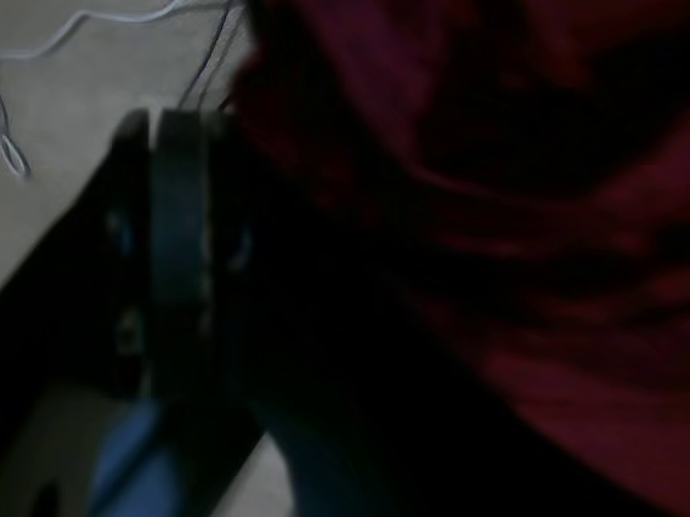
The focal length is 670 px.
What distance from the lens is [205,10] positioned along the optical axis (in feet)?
3.154

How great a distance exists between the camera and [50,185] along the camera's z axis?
1.185 m

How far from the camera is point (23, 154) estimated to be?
46.21 inches

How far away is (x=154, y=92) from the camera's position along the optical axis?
3.417 feet

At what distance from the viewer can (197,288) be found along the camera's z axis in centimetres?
8.9

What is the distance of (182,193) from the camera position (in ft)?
0.288

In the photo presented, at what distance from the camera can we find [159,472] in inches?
8.79

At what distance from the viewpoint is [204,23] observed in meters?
0.969
